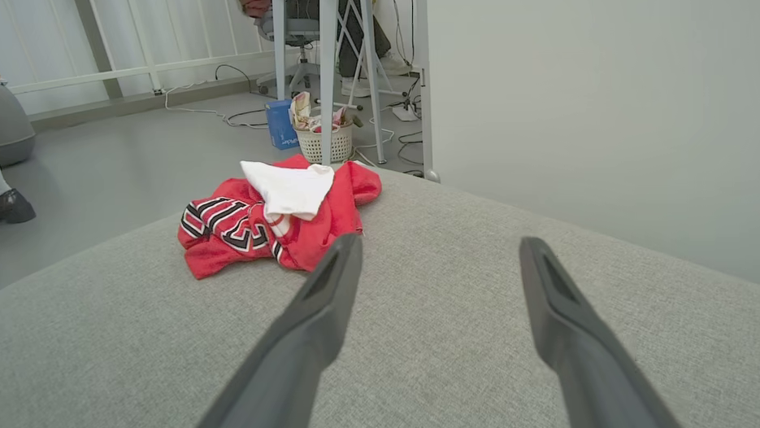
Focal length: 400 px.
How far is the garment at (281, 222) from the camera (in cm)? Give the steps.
Actual span ≈ 16.5 cm
Endpoints: (178, 237), (357, 212)
Apparent span = √((357 - 178)² + (237 - 212)²) = 181 px
Depth = focal length × actual span / apparent span = 400 × 16.5 / 181 = 36.5 cm
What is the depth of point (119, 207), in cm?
137.3
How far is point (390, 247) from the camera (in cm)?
37.8
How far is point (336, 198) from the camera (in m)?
0.41
